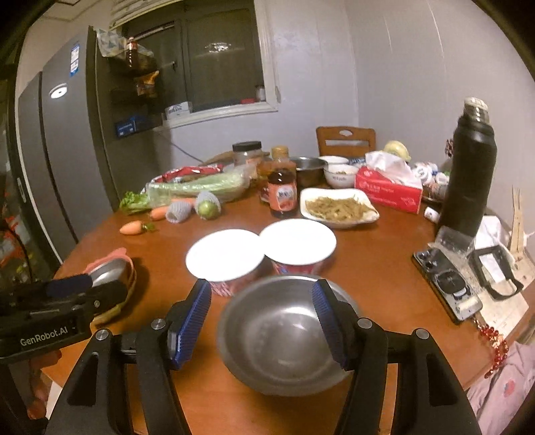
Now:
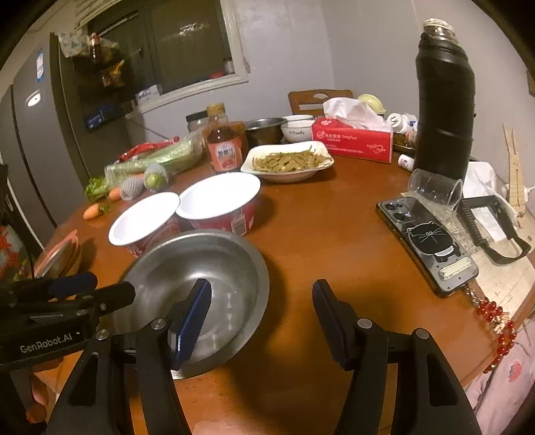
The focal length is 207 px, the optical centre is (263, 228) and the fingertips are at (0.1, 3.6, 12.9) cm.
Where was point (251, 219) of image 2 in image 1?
[322, 265]
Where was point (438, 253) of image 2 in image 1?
[455, 293]
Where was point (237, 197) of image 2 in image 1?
[319, 247]
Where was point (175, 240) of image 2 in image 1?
[271, 282]
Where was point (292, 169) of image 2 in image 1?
[343, 217]
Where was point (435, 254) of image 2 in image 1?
[454, 294]
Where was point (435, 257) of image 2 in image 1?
[453, 297]
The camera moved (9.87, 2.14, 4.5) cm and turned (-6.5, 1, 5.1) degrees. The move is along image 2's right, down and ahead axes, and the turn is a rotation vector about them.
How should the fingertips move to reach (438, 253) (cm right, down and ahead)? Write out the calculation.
Match in image 1: (455, 293)
Lens distortion: too large to triangulate
Depth by eye ≈ 15.9 cm
Right of the camera ≈ 18.4 cm
Down from the camera ≈ 2.6 cm
From the fingertips = (right, down, depth) − fingertips = (18.4, 2.6, 15.9) − (0.1, 3.6, 12.9) = (18.3, -1.0, 3.0) cm
Would closing now pinch that exact spot? no
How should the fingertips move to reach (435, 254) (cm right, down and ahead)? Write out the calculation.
Match in image 1: (454, 294)
Lens distortion: too large to triangulate
Depth by eye ≈ 16.0 cm
Right of the camera ≈ 18.1 cm
Down from the camera ≈ 2.6 cm
From the fingertips = (right, down, depth) − fingertips = (18.1, 2.6, 16.0) − (0.1, 3.6, 12.9) = (18.0, -1.0, 3.1) cm
Would closing now pinch that exact spot? no
